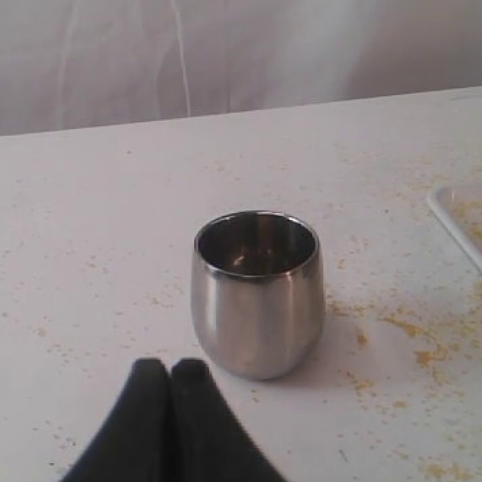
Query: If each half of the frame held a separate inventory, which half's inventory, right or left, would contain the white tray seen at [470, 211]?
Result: Right.
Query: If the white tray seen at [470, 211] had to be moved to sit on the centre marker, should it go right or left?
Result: Left.
